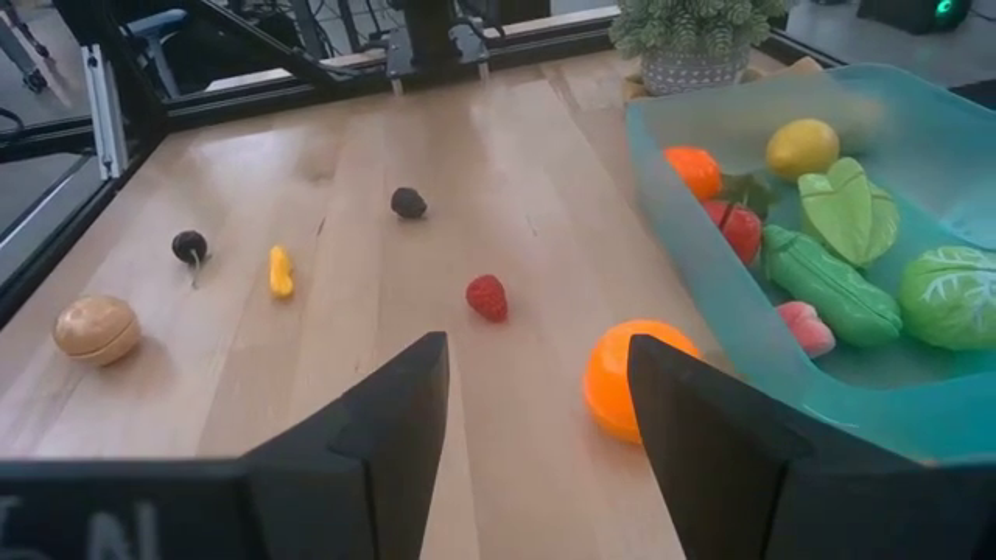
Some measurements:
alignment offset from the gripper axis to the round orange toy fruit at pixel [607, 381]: 3.9 cm to the right, then 6.9 cm down.
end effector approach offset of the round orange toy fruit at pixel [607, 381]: 9.9 cm.
